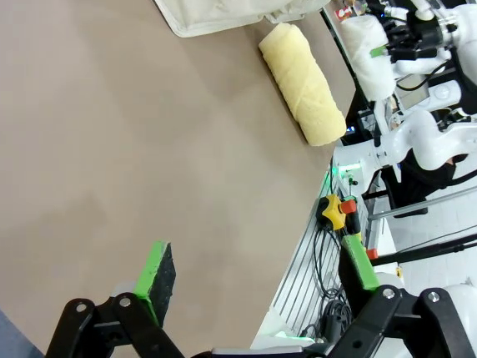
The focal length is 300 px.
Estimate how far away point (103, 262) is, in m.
0.20
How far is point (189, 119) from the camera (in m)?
0.32
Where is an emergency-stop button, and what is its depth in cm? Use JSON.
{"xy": [332, 209], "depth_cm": 81.6}
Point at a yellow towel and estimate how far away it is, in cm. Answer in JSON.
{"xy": [302, 82], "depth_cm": 48.9}
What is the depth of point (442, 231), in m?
2.42
